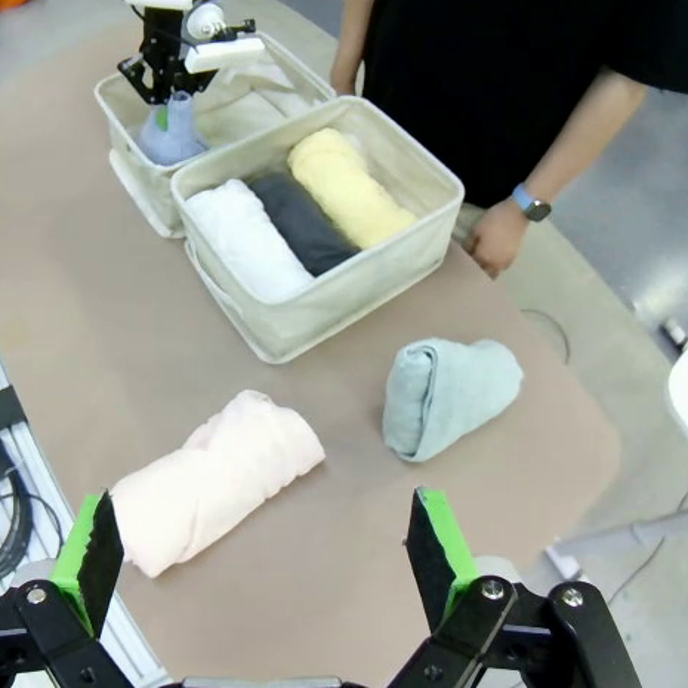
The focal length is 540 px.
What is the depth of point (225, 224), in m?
0.608
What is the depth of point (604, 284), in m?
1.717
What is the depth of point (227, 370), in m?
0.629
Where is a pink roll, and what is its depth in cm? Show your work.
Location: (218, 481)
Edges: (183, 446), (239, 522)
Size in pixels = √((239 - 183)² + (522 - 446)²) = 94 px
Actual size ≈ 9.4 cm
Distance from the camera = focal length · actual size / size in pixels = 540 · 9.4 / 94 = 54.0 cm
